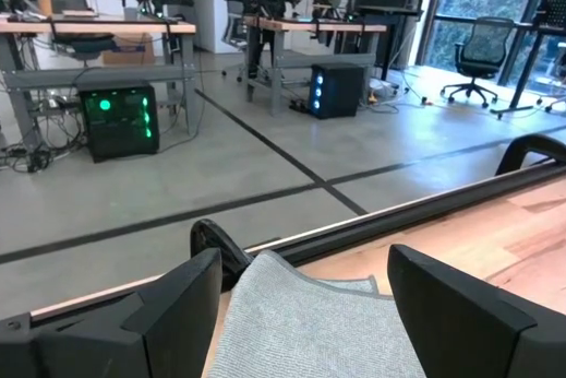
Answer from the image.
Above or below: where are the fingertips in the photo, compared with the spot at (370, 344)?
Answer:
Above.
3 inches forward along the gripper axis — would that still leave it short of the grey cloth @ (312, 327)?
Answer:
Yes.
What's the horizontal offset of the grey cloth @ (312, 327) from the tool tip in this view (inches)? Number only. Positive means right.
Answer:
0.8
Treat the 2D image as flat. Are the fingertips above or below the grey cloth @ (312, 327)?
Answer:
Above.
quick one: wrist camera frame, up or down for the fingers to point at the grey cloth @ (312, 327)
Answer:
down
